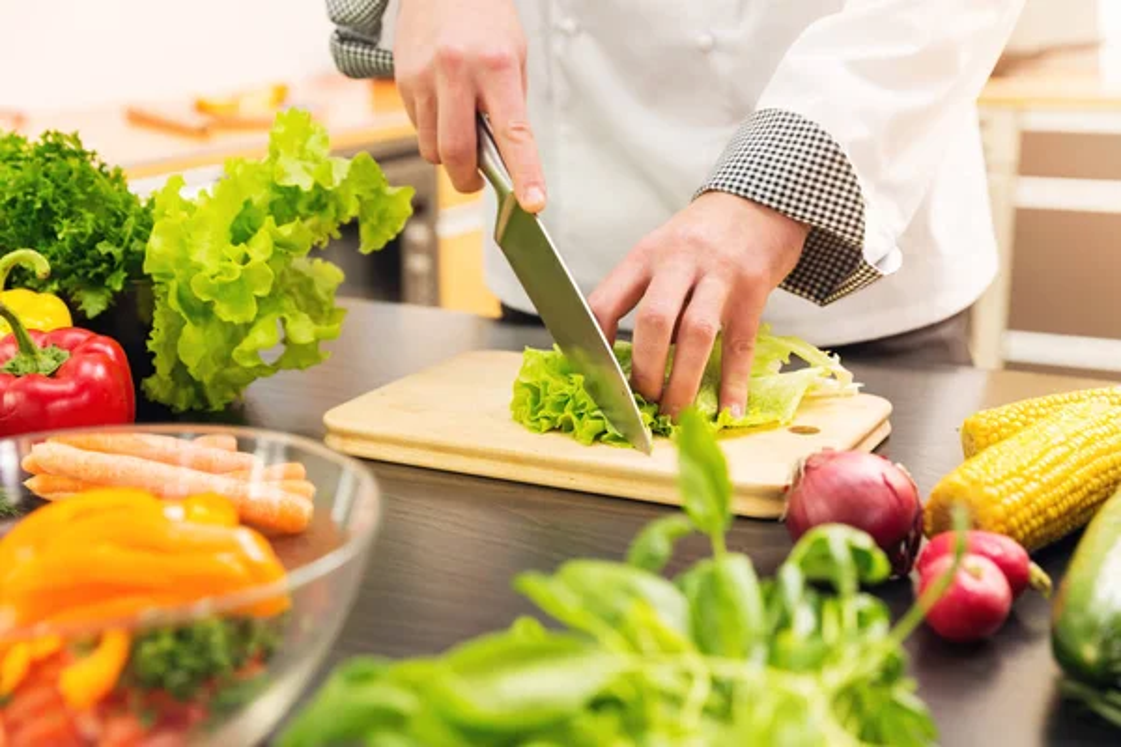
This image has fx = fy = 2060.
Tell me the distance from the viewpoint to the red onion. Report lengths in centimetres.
~109.4 cm
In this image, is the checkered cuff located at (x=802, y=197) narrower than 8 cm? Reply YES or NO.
NO
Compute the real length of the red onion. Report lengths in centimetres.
~7.2 cm
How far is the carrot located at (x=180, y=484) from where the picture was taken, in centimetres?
~105.4 cm
